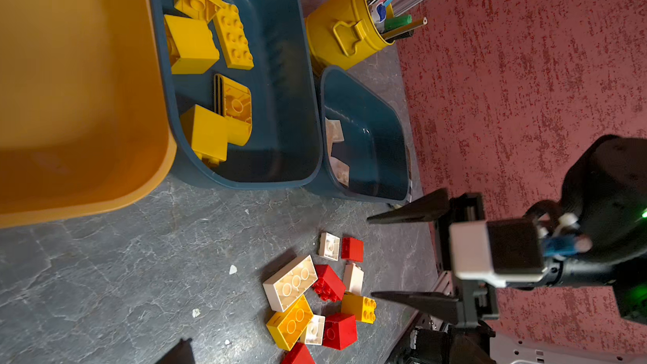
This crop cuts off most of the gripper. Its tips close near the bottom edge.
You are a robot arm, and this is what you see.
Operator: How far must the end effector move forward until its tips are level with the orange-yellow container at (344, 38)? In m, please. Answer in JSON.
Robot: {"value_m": 0.351}
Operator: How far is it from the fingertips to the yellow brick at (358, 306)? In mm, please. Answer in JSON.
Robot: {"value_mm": 301}
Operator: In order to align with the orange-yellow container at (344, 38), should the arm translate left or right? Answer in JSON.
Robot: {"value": "right"}
